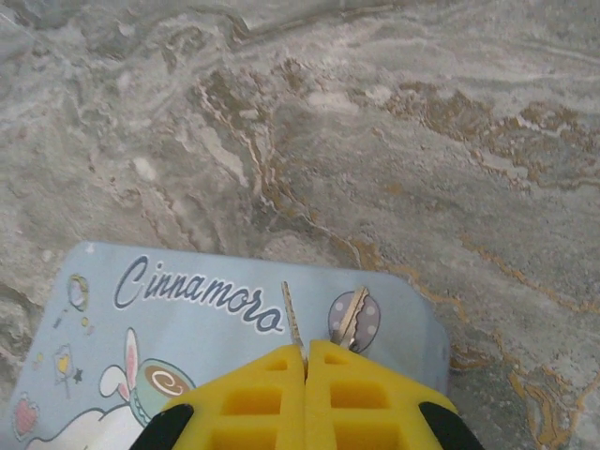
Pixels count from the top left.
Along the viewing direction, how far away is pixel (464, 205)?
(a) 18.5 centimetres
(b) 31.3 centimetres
a
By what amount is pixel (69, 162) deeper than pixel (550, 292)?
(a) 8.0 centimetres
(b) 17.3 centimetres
b
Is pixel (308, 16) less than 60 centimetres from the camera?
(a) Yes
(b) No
a
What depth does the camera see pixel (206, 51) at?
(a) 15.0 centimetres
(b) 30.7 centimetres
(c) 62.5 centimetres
b
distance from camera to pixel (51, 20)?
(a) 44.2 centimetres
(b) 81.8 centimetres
a
